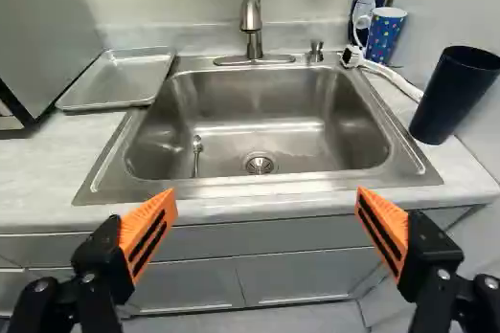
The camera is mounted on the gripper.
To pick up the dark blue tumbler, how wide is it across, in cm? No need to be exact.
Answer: 8
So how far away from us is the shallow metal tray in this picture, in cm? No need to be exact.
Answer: 65
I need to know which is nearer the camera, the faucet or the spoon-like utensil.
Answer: faucet
